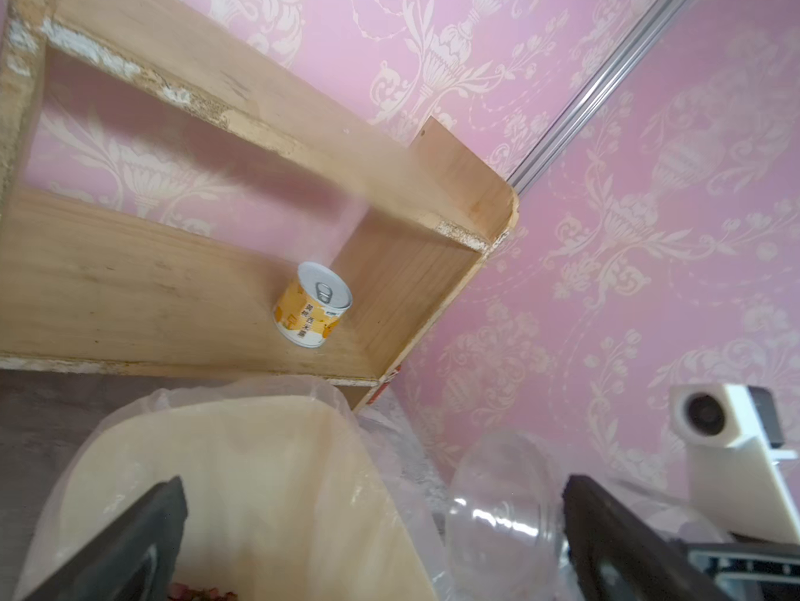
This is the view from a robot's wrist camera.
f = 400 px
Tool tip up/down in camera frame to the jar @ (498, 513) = down
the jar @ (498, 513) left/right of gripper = right
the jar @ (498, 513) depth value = 15 cm
